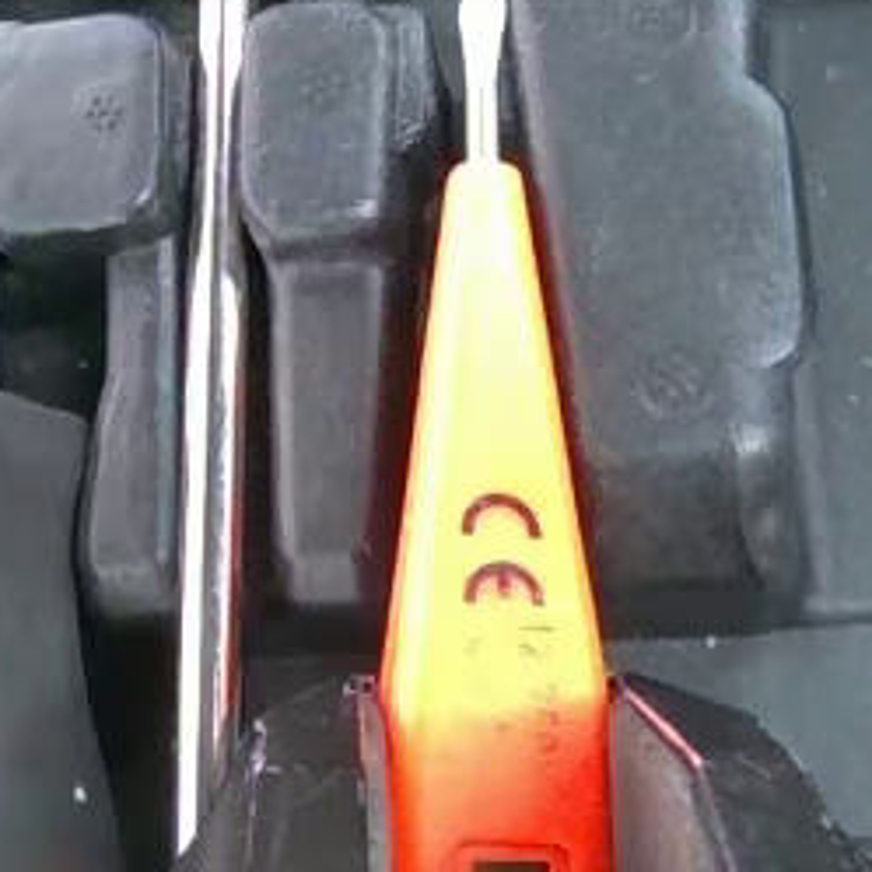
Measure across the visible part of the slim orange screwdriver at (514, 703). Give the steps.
Real size ≈ 1.5 cm
Edge pixels: (383, 704), (604, 703)
Size in the image = √((604 − 383)² + (704 − 703)²) = 221 px
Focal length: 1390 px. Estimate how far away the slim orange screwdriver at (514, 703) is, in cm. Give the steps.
Depth = focal length × real size / size in the image = 1390 × 1.5 / 221 = 9.4 cm
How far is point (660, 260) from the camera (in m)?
0.100
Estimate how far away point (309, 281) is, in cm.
10.8
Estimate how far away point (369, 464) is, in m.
0.107
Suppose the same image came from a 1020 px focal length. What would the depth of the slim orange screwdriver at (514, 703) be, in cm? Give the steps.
Depth = focal length × real size / size in the image = 1020 × 1.5 / 221 = 6.9 cm
